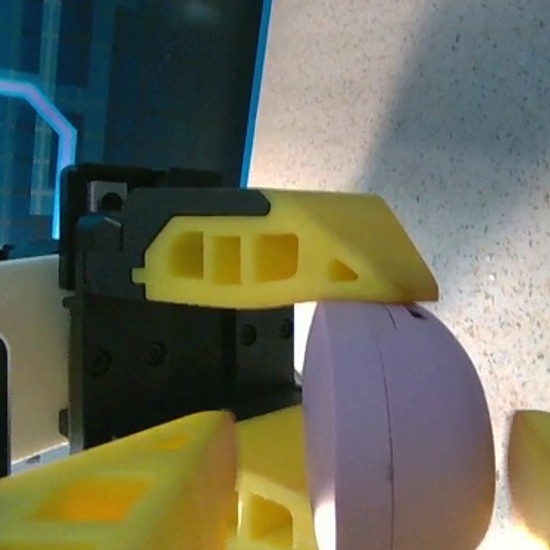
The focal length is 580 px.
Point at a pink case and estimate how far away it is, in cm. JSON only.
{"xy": [397, 422], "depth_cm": 8.6}
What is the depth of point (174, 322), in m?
0.157
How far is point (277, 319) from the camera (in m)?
0.176
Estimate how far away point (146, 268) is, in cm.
13.1
